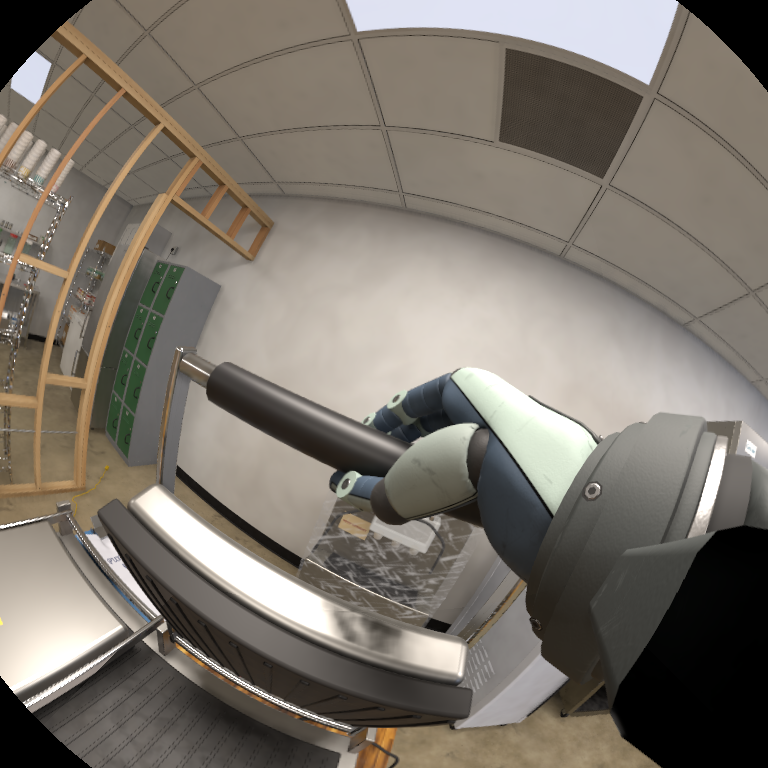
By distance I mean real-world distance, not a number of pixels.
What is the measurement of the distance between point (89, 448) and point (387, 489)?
306.0 centimetres

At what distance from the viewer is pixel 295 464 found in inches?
75.29

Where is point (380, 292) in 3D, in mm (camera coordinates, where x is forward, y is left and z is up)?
(1916, 24, 624)

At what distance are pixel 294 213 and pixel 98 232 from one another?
432.2cm

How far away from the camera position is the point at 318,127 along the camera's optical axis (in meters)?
1.273

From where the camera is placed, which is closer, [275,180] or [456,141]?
[456,141]

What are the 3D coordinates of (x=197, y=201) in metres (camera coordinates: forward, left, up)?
(2.580, 2.311, 2.261)

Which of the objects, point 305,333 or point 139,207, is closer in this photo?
point 305,333

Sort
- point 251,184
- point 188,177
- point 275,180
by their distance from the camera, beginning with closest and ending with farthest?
point 188,177 < point 275,180 < point 251,184

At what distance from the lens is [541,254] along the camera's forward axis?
1708 millimetres

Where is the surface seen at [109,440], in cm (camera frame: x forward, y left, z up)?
(189.4, 267.1, -55.0)

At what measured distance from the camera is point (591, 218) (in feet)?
3.841

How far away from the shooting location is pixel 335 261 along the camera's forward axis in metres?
2.020

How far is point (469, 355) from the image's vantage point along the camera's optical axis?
5.741ft

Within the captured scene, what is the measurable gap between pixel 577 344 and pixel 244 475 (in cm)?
256.6

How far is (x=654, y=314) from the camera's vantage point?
57.86 inches

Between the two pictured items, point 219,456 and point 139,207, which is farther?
point 139,207

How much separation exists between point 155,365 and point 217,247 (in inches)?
51.75

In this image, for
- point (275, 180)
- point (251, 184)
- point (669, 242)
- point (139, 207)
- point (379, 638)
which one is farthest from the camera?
point (139, 207)

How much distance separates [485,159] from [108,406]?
12.062ft

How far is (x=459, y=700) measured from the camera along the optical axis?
0.249 feet

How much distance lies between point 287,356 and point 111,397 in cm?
194.7

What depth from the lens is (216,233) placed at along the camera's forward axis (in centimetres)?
172.0
